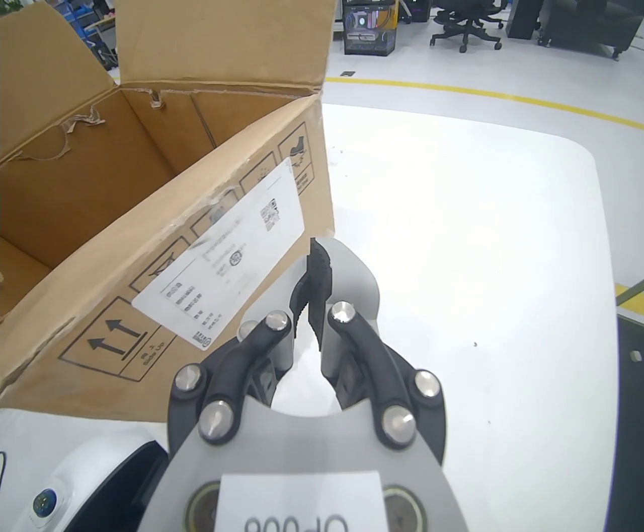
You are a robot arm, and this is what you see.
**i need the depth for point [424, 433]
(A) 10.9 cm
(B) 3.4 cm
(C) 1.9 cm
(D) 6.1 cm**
D

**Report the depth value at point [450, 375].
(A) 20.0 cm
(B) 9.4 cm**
A

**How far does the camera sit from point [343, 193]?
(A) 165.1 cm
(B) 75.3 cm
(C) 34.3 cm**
C

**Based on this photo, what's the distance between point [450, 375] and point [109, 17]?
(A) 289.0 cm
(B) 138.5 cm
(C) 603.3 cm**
C

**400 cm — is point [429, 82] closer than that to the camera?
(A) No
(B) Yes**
B

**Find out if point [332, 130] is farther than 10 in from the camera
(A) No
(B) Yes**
B

